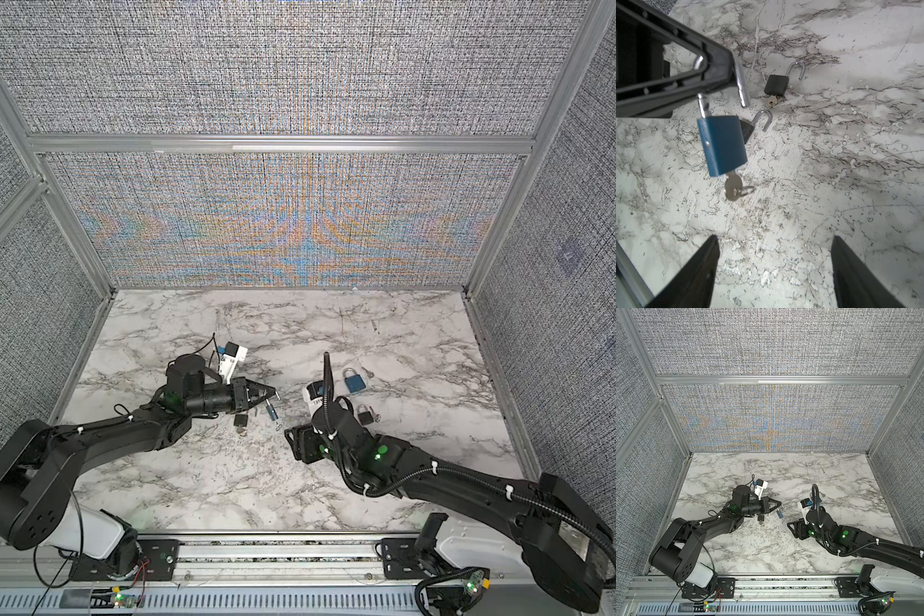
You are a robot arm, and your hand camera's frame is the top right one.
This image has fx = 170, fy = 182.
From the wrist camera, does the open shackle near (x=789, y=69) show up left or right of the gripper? right
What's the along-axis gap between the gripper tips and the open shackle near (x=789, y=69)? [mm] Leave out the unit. 228
